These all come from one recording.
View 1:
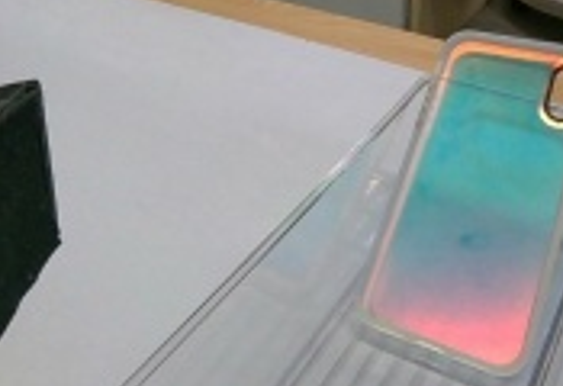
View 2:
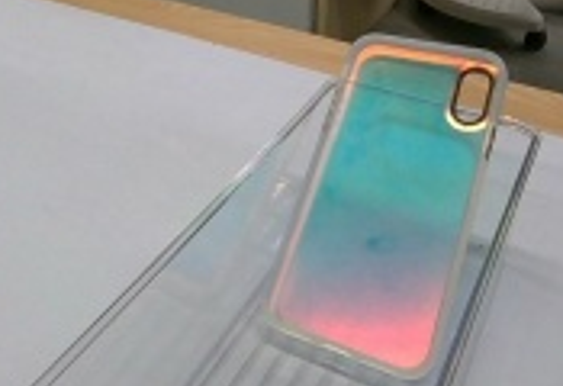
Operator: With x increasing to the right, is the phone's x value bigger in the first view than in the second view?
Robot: yes
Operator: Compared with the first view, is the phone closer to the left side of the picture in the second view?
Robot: yes
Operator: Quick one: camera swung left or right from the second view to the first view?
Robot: left
